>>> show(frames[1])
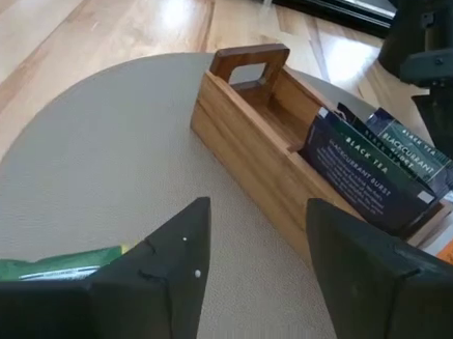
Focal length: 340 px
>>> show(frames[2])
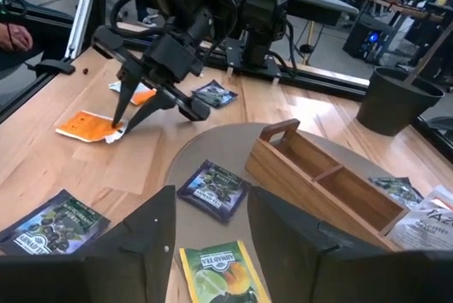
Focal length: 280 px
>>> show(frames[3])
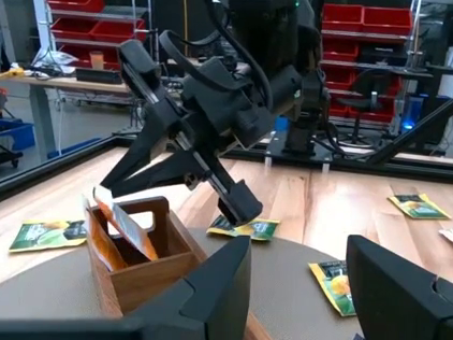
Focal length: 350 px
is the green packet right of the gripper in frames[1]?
no
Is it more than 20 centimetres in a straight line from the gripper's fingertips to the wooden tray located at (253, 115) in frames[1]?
no
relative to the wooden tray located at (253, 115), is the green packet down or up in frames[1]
down
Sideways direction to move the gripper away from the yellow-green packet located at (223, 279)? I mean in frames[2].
left
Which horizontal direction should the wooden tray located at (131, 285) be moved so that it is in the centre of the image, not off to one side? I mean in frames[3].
right
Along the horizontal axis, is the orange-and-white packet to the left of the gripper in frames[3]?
yes
